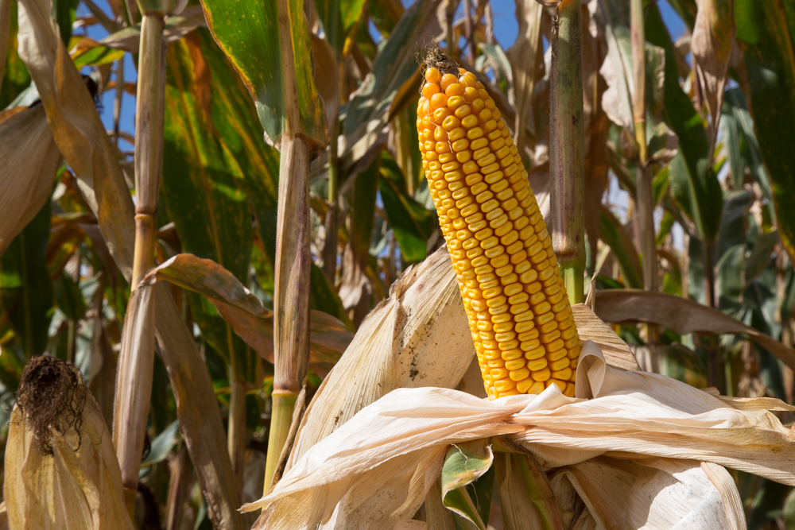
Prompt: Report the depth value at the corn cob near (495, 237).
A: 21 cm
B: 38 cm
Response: B

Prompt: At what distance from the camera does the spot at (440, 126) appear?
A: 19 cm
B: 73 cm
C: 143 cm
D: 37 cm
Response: D

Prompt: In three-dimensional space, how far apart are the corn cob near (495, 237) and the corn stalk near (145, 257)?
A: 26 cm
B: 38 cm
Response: A

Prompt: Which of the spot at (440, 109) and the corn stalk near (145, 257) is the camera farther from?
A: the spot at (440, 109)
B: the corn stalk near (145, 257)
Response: B

